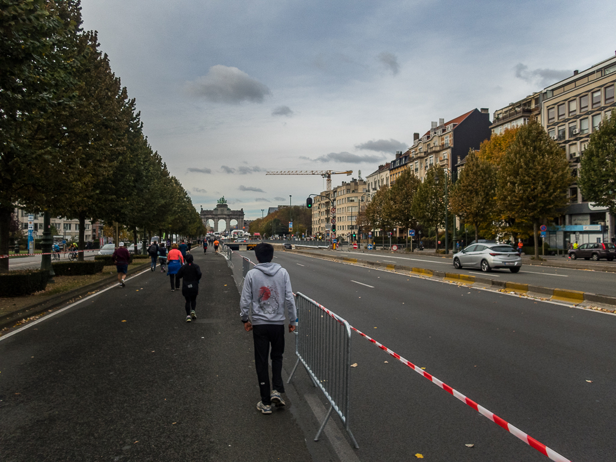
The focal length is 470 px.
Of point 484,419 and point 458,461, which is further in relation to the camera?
point 484,419

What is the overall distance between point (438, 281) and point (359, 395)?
14.6 metres

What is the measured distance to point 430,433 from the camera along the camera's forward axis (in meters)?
4.21

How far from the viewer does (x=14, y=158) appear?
40.9 feet

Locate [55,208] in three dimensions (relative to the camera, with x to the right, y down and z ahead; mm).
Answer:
(-8581, -776, 15859)

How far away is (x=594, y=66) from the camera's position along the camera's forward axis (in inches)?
1799

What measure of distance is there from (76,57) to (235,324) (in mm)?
8624

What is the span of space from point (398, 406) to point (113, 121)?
20.8 metres

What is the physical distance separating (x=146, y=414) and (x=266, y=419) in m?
1.24

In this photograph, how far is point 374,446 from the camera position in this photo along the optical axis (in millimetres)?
3969

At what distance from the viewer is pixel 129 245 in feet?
233

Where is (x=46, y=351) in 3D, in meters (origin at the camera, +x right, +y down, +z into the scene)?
(-4.18, 1.93, 7.46)

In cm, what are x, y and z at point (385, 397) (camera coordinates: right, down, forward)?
(86, 185, 518)

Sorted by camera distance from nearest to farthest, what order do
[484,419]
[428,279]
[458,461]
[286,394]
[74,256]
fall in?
1. [458,461]
2. [484,419]
3. [286,394]
4. [428,279]
5. [74,256]

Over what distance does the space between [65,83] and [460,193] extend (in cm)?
4381

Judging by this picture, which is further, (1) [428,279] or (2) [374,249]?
(2) [374,249]

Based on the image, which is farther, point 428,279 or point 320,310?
point 428,279

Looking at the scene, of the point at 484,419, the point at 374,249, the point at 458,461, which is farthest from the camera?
the point at 374,249

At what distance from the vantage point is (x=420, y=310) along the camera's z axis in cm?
1113

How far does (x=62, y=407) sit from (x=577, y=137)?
53.2 meters

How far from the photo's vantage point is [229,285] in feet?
59.5

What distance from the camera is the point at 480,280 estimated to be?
57.3 feet

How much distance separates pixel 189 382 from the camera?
19.0 ft
